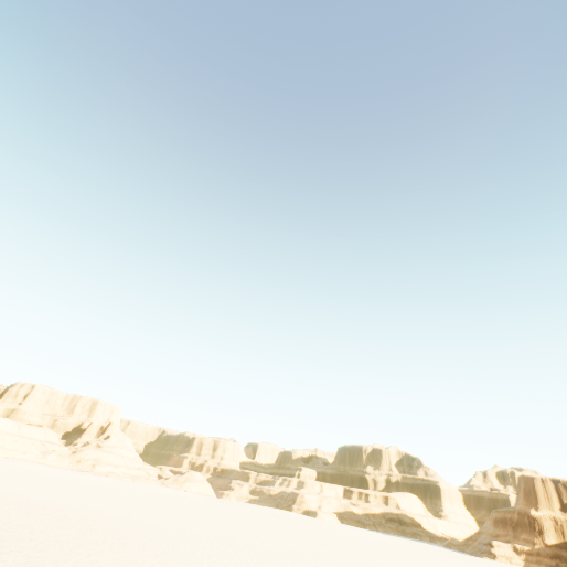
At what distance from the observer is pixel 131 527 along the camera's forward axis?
24180 mm

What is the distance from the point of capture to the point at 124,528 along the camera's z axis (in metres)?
23.1

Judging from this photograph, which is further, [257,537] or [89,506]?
[257,537]

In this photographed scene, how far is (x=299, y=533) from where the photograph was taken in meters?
45.6

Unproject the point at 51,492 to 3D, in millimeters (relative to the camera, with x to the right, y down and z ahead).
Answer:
(-23951, 21333, 34439)

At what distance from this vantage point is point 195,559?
18727 millimetres

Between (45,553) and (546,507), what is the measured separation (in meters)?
84.0

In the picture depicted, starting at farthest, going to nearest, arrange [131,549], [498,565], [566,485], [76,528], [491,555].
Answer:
[566,485] → [491,555] → [498,565] → [76,528] → [131,549]

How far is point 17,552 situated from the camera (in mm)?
13372

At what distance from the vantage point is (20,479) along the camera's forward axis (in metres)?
41.0

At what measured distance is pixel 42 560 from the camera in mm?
13009

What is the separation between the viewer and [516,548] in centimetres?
6529

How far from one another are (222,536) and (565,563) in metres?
65.5

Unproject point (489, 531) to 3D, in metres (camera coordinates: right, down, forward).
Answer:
(37.80, 46.42, 70.06)

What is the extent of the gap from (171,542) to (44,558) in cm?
1063

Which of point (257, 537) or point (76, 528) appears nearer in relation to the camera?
point (76, 528)

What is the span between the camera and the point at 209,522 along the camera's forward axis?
1461 inches

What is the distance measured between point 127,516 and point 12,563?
1967cm

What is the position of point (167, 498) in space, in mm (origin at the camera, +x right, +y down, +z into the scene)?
(-20666, 37148, 60080)

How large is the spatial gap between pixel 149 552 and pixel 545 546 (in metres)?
75.4

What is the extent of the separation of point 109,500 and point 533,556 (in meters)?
69.6

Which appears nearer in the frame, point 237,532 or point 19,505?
point 19,505

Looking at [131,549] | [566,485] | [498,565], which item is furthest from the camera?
[566,485]
